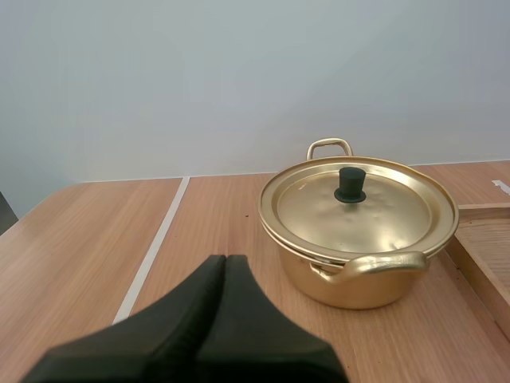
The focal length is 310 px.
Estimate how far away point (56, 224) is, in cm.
41.5
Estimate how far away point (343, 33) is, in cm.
39.3
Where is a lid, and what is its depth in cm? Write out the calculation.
Pixel: (339, 209)
Edges: (273, 177), (443, 246)
Apparent size = sqrt((443 - 273)**2 + (246 - 177)**2) = 183 px
Real size ~ 17.0 cm
Depth = focal length * real size / apparent size = 310 * 17.0 / 183 = 28.8 cm
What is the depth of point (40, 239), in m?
0.388
